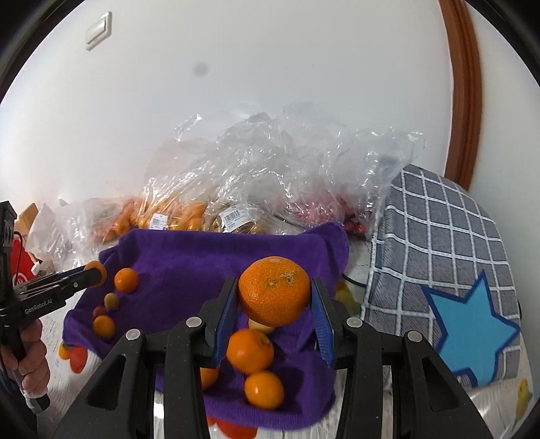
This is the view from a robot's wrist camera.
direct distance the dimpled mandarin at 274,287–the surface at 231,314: 2.6 cm
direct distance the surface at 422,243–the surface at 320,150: 17.6 cm
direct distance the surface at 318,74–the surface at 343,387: 45.3 cm
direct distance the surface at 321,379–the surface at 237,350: 7.3 cm
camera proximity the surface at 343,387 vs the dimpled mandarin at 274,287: the dimpled mandarin at 274,287
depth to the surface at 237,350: 15.2 cm
